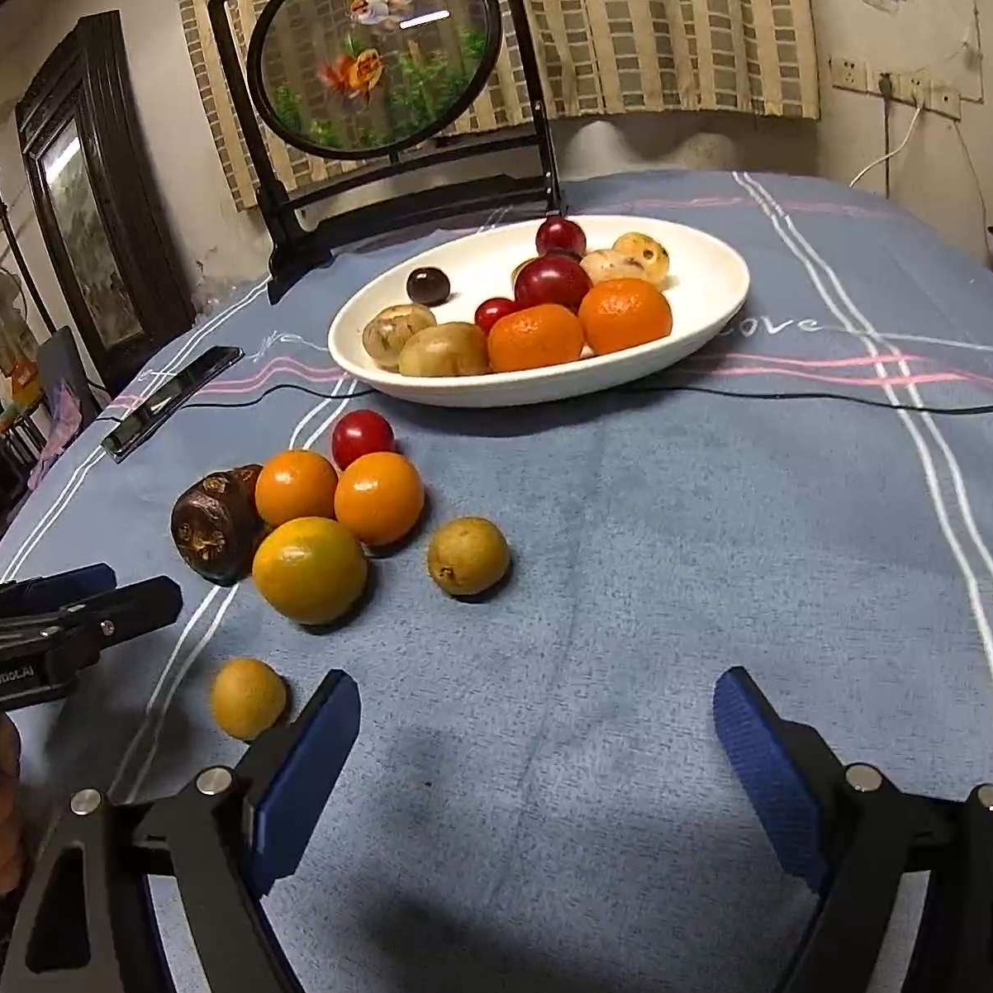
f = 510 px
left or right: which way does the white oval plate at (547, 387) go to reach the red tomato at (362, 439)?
left
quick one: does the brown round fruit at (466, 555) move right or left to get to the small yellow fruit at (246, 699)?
left
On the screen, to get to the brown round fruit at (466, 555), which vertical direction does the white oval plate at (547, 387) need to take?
down
